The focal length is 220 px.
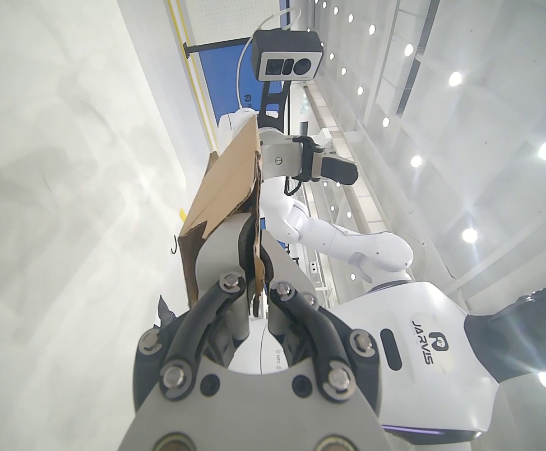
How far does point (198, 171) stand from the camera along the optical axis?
2517 millimetres

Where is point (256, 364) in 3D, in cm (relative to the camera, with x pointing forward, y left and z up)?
(45.9, 3.6, -30.7)

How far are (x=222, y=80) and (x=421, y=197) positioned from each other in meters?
4.394

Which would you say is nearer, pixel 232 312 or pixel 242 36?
pixel 232 312

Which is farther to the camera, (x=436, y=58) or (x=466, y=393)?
(x=436, y=58)

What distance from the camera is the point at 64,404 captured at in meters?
0.191

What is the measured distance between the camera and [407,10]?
403.7 cm

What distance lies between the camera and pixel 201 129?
2800mm

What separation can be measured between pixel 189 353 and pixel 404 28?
20.700ft

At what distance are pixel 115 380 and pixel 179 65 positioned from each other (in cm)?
277.1

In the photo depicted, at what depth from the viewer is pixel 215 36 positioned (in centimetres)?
219.4

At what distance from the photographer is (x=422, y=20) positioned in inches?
150.29

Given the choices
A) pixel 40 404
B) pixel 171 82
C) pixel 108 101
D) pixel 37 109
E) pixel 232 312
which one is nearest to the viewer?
pixel 232 312

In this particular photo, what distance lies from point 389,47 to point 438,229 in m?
4.020

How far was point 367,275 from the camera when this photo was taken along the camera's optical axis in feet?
1.961

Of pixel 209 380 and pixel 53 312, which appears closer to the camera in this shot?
pixel 209 380

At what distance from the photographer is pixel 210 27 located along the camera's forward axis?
2.130m

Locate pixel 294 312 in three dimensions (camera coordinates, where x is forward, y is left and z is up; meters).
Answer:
(0.080, -0.008, -0.033)

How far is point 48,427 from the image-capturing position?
0.546 ft

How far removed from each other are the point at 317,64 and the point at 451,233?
16.663 feet

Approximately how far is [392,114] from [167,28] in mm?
4855

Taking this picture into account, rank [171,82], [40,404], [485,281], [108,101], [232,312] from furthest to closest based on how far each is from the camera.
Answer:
[485,281]
[171,82]
[108,101]
[40,404]
[232,312]

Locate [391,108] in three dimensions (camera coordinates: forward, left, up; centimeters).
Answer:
(499.2, -267.1, 262.9)
